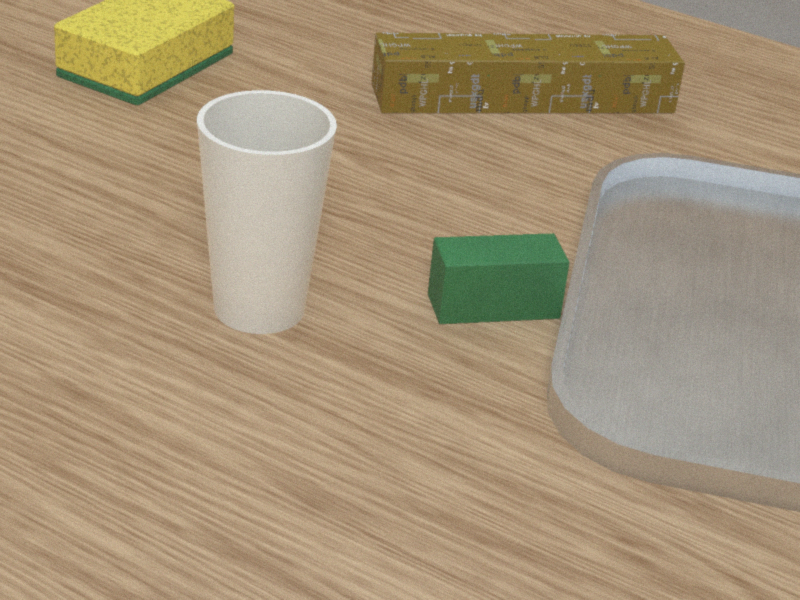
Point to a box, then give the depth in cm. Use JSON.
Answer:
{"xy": [497, 278], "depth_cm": 80.4}

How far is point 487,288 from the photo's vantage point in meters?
0.81

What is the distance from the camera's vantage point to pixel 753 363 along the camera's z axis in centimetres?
80.3

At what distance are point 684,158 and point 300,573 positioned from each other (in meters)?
0.42

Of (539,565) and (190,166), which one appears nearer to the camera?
(539,565)

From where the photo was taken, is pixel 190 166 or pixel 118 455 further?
pixel 190 166

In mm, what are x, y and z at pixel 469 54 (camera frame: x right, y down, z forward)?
(44, -156, 1005)

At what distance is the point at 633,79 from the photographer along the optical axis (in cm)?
102.4

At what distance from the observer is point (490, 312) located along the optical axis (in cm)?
81.5

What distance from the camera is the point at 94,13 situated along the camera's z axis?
3.317 feet

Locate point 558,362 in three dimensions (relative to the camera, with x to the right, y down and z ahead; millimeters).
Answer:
(77, 30, 766)

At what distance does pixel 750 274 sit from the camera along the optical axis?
2.871 ft

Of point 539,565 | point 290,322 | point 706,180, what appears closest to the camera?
point 539,565

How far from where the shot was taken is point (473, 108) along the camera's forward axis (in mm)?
1017

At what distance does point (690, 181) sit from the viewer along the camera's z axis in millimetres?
960

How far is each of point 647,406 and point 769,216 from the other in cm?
21.9

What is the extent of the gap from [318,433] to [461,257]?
12.9 centimetres

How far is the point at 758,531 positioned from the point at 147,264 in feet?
1.14
